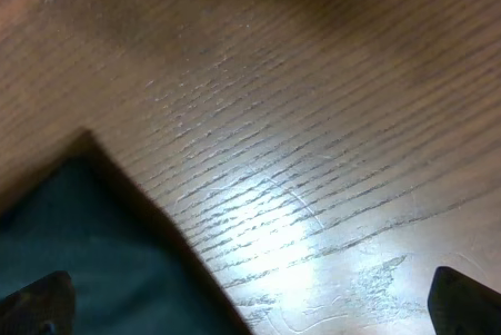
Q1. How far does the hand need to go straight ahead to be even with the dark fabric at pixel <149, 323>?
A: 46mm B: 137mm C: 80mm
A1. C

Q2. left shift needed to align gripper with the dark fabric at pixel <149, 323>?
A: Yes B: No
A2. A

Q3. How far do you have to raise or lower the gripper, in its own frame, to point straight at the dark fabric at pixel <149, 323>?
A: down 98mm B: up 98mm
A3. A

